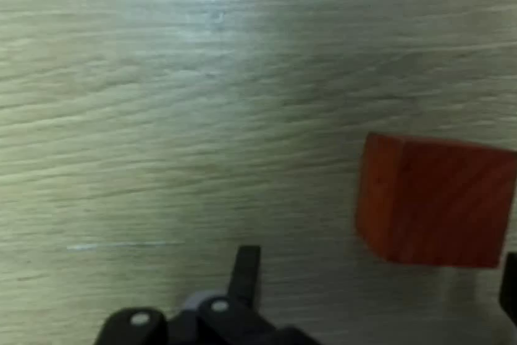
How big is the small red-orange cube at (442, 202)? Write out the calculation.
Physical span: about 5.1 cm
Endpoints: (359, 194), (509, 210)
Span in pixels = sqrt((509 - 359)^2 + (210 - 194)^2) = 151 px
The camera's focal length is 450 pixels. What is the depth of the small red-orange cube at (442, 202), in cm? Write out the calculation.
Distance = focal length * physical span / span in pixels = 450 * 5.1 / 151 = 15.2 cm
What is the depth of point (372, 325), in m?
0.19
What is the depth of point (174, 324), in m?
0.12
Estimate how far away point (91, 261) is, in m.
0.18
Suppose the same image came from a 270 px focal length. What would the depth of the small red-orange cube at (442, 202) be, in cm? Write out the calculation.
Distance = focal length * physical span / span in pixels = 270 * 5.1 / 151 = 9.1 cm
